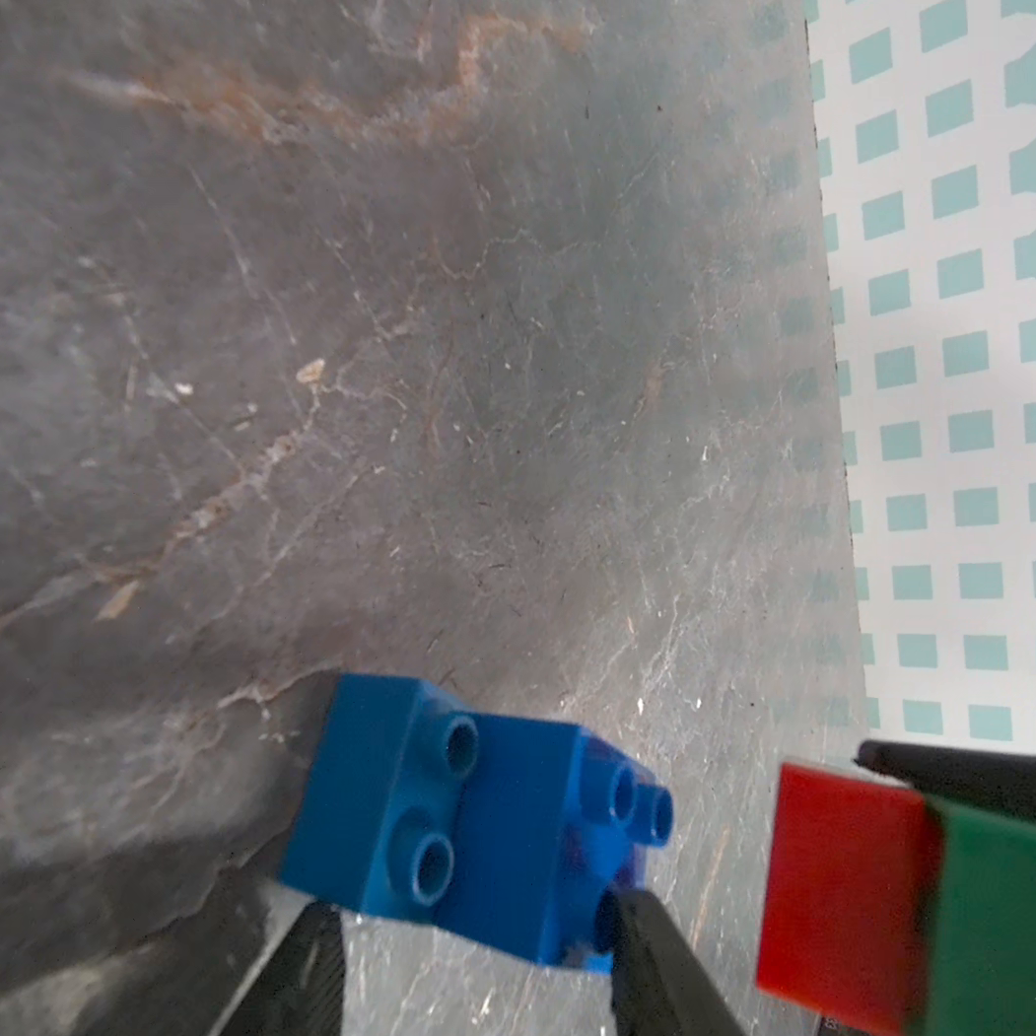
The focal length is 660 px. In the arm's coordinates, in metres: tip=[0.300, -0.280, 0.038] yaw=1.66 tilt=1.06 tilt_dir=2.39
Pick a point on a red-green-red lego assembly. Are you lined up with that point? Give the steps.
Red-green-red lego assembly: at (1033, 973)
Going straight down, the gripper lands at: (470, 936)
Error right in the picture ~ 0.028 m
Error up in the picture ~ 0.001 m
Picture right, in the arm's axes = (cos(yaw), sin(yaw)) = (cos(1.66), sin(1.66)) = (-0.089, 0.996)
Picture up, in the arm's axes = (-sin(yaw), cos(yaw)) = (-0.996, -0.089)
Move = error right * picture right + error up * picture up = 0.028 * (-0.089, 0.996) + 0.001 * (-0.996, -0.089) = (-0.003, 0.028) m
Target = tip + move = (0.300, -0.280) + (-0.003, 0.028) = (0.297, -0.252) m
Length of the move = sqrt((-0.003)**2 + 0.028**2) = 0.028 m
Lined up (within 0.02 m)? 0.028 >= 0.02, so no
